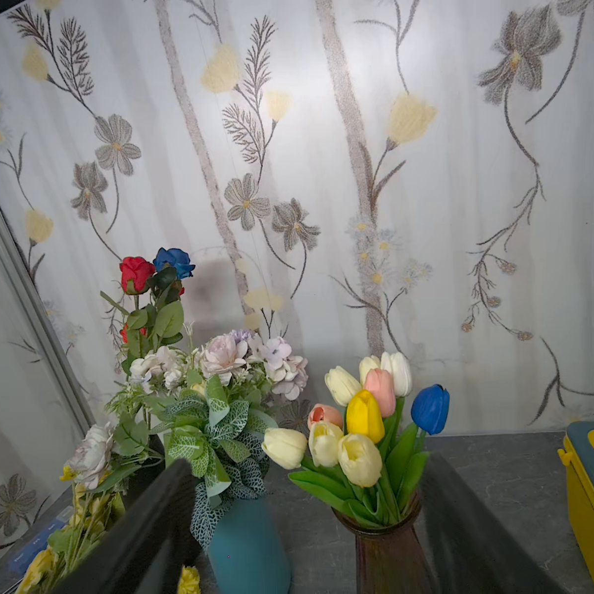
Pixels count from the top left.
[request] Which vertical edge of the frame is the closest one to the blue tulip at pixel (430, 405), left or right?
A) left
B) right
[reply] B
[request] Seen from the camera, to align the gripper with the bloom at pixel (358, 454), should I move the gripper left or right?
A) left
B) right
[reply] B
